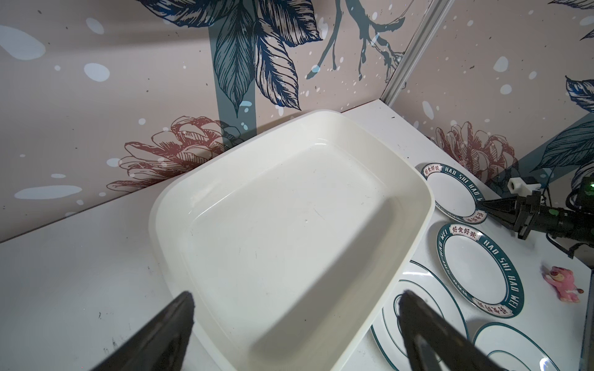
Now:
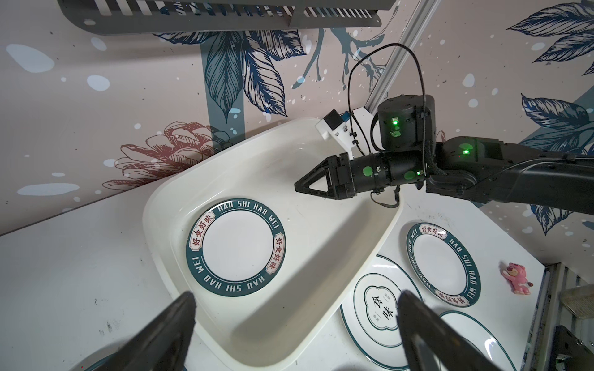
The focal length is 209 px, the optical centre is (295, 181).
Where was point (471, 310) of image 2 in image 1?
[515, 321]
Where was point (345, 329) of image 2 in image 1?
[375, 344]
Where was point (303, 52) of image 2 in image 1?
[318, 37]
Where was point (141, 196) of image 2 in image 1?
[147, 198]
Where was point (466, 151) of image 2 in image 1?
moved
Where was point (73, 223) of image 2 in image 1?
[76, 229]
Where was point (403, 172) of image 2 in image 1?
moved
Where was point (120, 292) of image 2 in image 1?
[126, 304]
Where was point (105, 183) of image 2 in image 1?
[109, 185]
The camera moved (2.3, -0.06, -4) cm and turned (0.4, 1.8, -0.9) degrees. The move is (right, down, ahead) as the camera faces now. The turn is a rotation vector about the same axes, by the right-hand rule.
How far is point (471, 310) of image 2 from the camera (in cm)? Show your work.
Same point in image 1: (515, 321)
Lens distortion: small, but non-square pixels can throw off triangulation
Estimated depth ≈ 45.0 cm
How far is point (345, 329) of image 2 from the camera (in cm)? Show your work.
Same point in image 1: (375, 344)
Lens distortion: small, but non-square pixels can throw off triangulation
Estimated depth ≈ 37.4 cm
